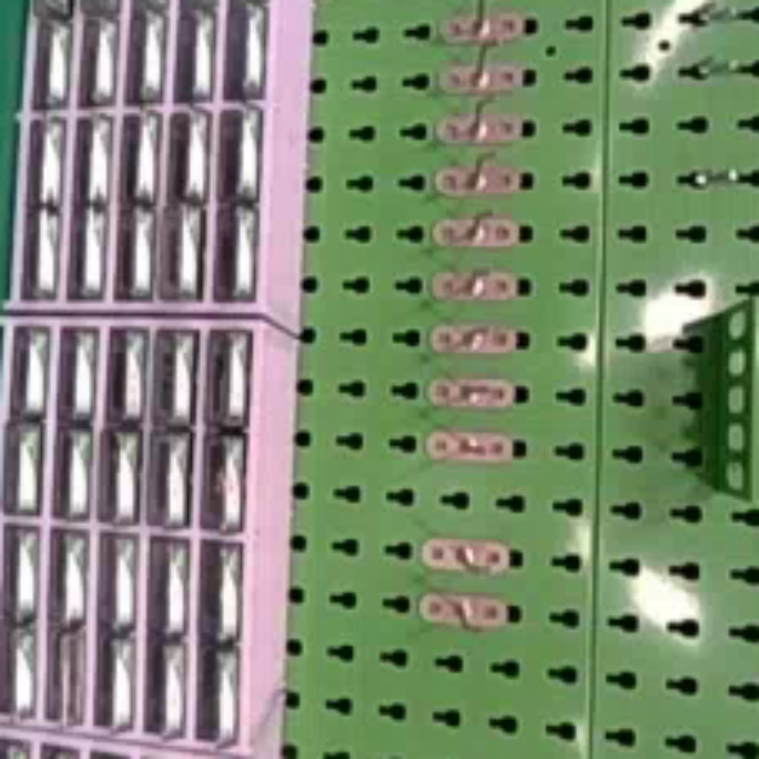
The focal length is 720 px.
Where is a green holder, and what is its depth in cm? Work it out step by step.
Location: (744, 407)
Opposite edges: (720, 311), (720, 491)
Apparent span = 491 - 311 = 180 px
Actual span ~ 15.4 cm
Distance from the camera = focal length * actual span / apparent span = 720 * 15.4 / 180 = 61.6 cm
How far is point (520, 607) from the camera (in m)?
0.66
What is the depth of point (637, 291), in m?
0.67
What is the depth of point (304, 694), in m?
0.69
